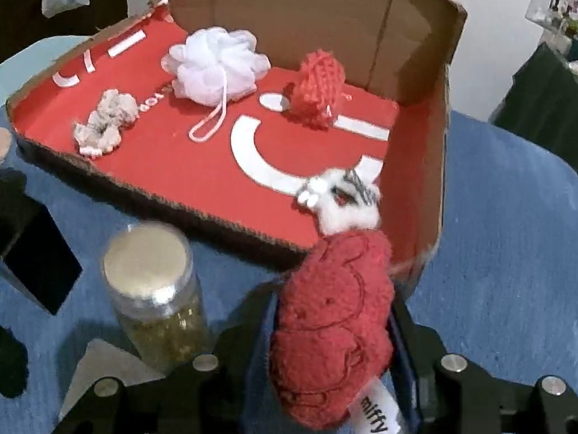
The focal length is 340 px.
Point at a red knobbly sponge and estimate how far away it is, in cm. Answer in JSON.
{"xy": [331, 345], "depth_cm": 9.3}
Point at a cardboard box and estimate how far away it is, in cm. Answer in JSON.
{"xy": [393, 33], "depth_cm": 32.0}
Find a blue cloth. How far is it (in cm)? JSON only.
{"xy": [521, 289], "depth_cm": 23.3}
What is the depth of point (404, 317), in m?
0.10
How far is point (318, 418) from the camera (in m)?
0.09
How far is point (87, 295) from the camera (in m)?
0.17
